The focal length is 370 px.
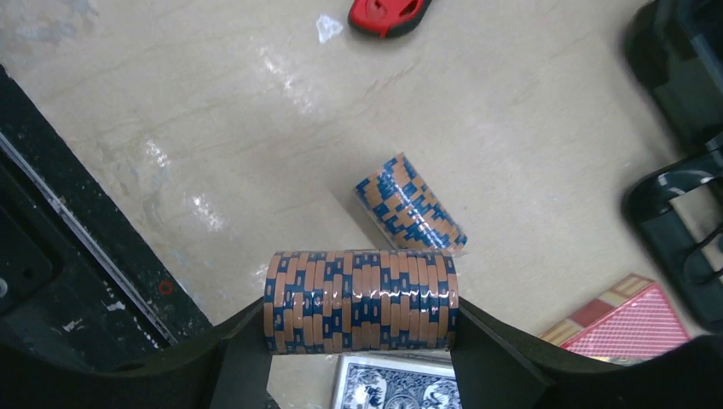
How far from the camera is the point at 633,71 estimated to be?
9.68 inches

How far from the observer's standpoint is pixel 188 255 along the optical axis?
24.5 centimetres

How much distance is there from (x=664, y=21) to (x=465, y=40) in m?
0.11

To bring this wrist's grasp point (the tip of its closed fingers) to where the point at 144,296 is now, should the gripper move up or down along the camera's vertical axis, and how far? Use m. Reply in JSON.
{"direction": "down", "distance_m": 0.023}

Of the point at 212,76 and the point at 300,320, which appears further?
the point at 212,76

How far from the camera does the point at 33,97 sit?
0.23 metres

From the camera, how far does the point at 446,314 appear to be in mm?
125

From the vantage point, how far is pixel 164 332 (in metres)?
0.25

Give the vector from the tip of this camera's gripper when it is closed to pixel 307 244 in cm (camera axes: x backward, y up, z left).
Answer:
(-10.2, 1.3, 3.8)

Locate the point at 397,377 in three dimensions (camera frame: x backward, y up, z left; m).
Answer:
(-0.241, -0.110, -0.019)

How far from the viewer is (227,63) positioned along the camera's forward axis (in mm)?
236

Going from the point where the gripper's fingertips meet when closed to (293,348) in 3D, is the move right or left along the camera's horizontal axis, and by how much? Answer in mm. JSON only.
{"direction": "left", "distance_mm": 24}

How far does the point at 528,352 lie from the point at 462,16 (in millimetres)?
227

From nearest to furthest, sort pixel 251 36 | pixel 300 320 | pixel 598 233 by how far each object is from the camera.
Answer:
pixel 300 320
pixel 251 36
pixel 598 233

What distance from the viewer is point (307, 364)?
255mm

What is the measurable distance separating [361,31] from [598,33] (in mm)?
160

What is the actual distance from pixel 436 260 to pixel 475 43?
17.4 centimetres

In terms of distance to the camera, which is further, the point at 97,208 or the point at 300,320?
the point at 97,208

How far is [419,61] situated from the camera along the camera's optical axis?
0.24m

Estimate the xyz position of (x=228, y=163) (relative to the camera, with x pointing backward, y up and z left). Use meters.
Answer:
(-0.241, 0.030, 0.091)

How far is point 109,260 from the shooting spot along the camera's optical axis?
0.796ft

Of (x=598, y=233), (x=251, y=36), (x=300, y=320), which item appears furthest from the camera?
(x=598, y=233)

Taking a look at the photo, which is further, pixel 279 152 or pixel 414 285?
pixel 279 152

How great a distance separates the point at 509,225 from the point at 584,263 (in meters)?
0.06

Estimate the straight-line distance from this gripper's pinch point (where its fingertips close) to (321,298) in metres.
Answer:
0.03

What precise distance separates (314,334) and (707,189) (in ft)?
0.95

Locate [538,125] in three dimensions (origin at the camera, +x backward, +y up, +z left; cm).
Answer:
(-25.0, 5.7, -11.6)
